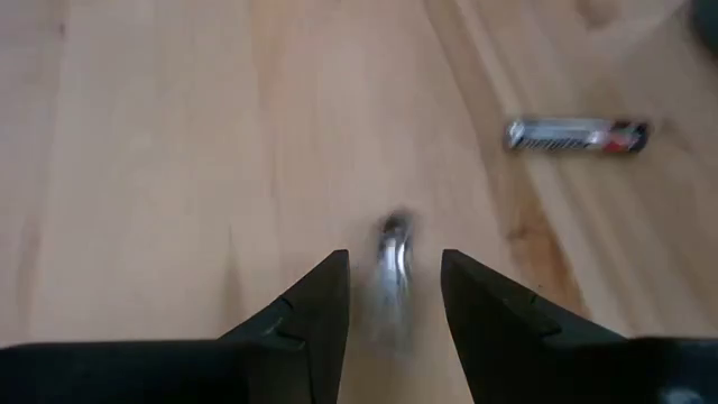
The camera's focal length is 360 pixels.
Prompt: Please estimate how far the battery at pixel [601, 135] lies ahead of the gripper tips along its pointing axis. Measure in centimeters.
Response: about 2.4 centimeters

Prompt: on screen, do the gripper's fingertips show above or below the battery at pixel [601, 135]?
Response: below

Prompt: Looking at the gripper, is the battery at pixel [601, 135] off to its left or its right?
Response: right

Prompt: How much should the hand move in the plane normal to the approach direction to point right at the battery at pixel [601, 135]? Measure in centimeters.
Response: right 6.7 centimeters; up 3.4 centimeters

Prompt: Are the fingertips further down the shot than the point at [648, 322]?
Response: no

